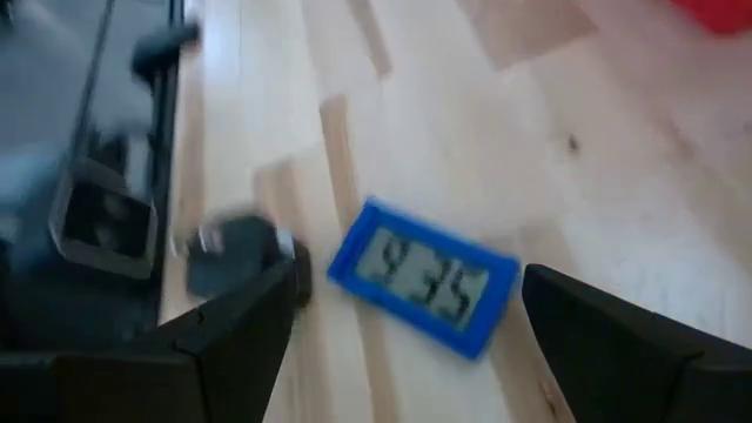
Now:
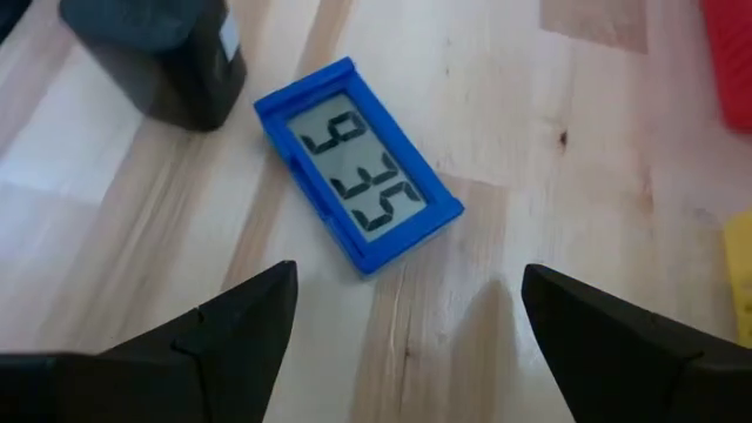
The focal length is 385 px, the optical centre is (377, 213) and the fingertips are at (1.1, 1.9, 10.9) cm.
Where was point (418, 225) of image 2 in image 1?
[492, 294]
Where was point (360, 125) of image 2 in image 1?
[403, 243]
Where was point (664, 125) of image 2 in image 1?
[655, 73]
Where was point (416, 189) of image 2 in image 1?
[473, 267]
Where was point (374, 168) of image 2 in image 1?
[433, 269]
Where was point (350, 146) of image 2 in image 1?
[407, 262]
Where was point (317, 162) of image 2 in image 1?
[392, 288]
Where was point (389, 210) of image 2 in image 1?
[463, 296]
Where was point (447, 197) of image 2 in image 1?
[498, 261]
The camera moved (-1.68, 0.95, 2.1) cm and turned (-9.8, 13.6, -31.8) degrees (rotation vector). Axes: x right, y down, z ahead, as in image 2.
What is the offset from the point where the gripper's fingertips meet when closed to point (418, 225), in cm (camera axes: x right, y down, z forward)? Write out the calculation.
Same point in image 1: (492, 294)
Lens distortion: small
Without the rotation = (492, 294) rotated by (9.8, -13.6, 31.8) degrees = (361, 250)
Shift in x = 361 - 418 = -57 px
Pixels from centre = 361 - 377 = -16 px
Depth = (focal length * move right - pixels from centre * move ahead) / shift = (385 * (-1.68) - (-16) * 2.1) / (-57) = (-646.8 - (-33.6)) / (-57) = -613.2 / (-57) = 10.8 cm
Right of the camera = (x - centre x) * depth / focal length = (418 - 377) * 10.8 / 385 = 1.2 cm
Down from the camera = (y - centre y) * depth / focal length = (225 - 213) * 10.8 / 385 = 0.3 cm
From the fingertips = (right, down, depth) - fingertips = (1.2, 0.3, 10.8) - (1.1, 1.9, 10.9) = (0.1, -1.6, -0.1) cm
Between the fingers? maybe
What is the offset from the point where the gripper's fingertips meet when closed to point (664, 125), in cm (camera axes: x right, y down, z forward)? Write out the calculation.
Same point in image 1: (655, 73)
Lens distortion: small
Without the rotation = (655, 73) rotated by (9.8, -13.6, 31.8) degrees = (589, 155)
Shift in x = 589 - 664 = -75 px
Pixels from centre = 589 - 377 = 212 px
Depth = (focal length * move right - pixels from centre * move ahead) / shift = (385 * (-1.68) - 212 * 2.1) / (-75) = (-646.8 - 445.2) / (-75) = -1092 / (-75) = 14.6 cm
Right of the camera: about 11.1 cm
Down from the camera: about -3.4 cm
From the fingertips = (right, down, depth) - fingertips = (11.1, -3.4, 14.6) - (1.1, 1.9, 10.9) = (10.0, -5.3, 3.7) cm
Between the fingers? no
